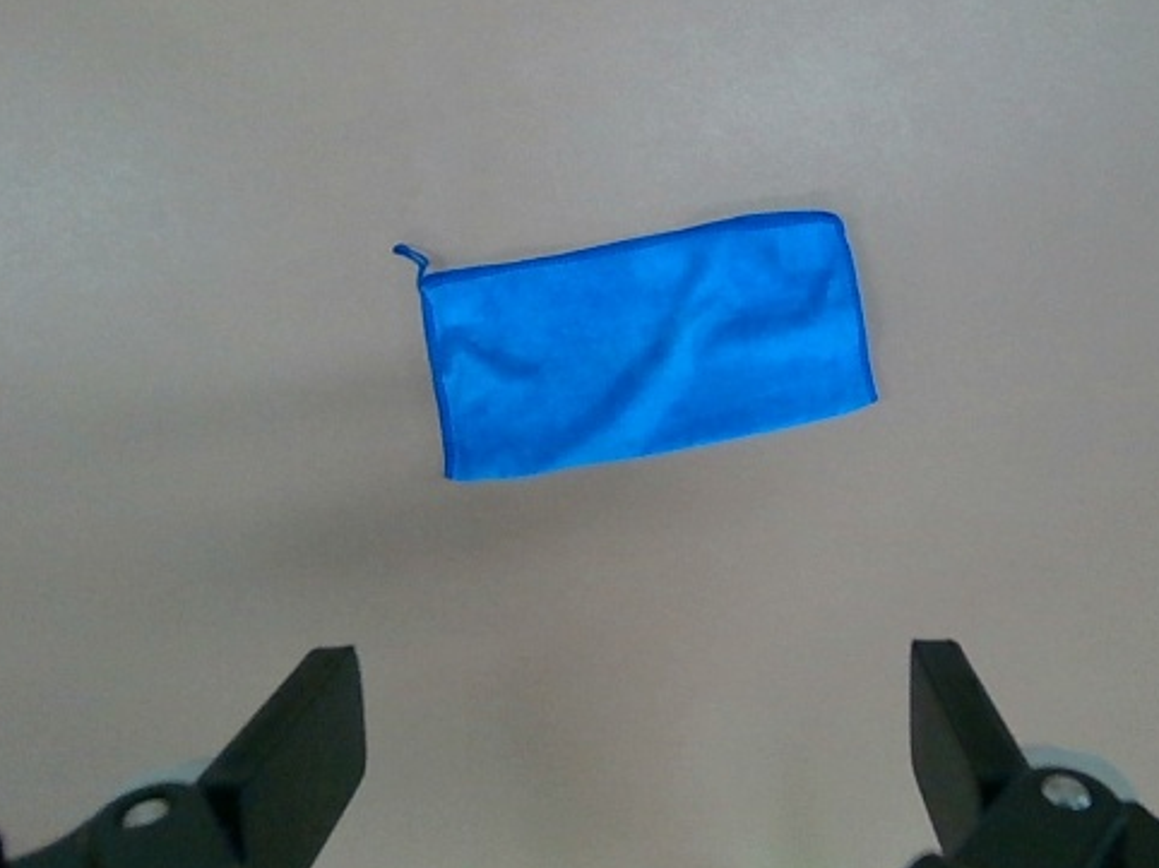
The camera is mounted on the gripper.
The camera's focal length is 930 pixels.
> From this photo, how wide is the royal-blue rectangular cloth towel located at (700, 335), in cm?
Approximately 14.6 centimetres
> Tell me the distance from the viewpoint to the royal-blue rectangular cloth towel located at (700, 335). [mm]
Approximately 629 millimetres
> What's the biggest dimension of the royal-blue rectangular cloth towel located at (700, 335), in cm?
Approximately 29.4 centimetres
